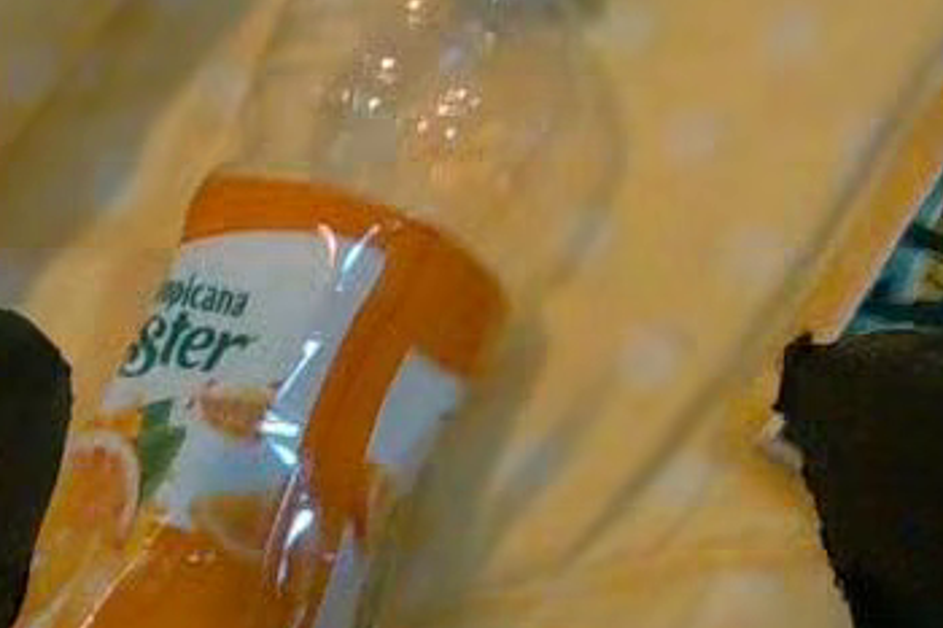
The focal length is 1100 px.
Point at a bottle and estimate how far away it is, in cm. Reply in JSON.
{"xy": [410, 181], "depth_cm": 19.9}
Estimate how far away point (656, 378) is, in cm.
19.0
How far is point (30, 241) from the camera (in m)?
0.204
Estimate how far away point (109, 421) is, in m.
0.167
